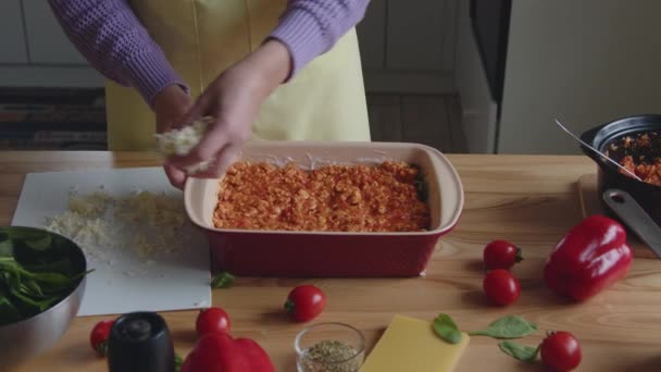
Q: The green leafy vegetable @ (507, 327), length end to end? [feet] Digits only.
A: 0.2
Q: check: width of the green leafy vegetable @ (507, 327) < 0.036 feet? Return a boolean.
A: False
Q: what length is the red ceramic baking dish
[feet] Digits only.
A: 1.0
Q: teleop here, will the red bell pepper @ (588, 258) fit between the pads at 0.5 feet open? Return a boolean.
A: True
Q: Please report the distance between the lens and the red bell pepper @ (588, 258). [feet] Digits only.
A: 4.7
